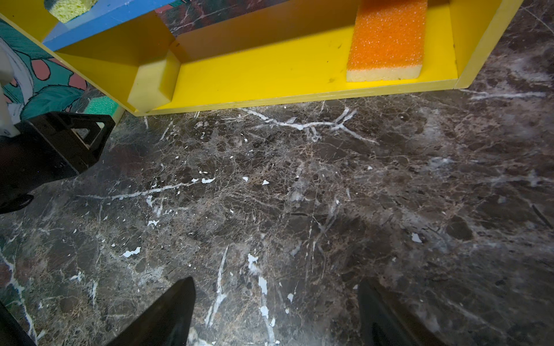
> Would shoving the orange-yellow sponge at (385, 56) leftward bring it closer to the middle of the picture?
Yes.
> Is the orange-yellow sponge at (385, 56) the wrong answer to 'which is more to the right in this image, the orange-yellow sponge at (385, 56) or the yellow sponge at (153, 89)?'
No.
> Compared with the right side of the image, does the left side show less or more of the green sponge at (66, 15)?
More.
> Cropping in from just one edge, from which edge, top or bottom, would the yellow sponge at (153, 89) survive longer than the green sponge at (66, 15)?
Top.
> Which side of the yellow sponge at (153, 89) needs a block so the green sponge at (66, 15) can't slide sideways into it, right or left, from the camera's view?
Left.
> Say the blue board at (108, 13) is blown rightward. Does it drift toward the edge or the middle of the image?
The middle.
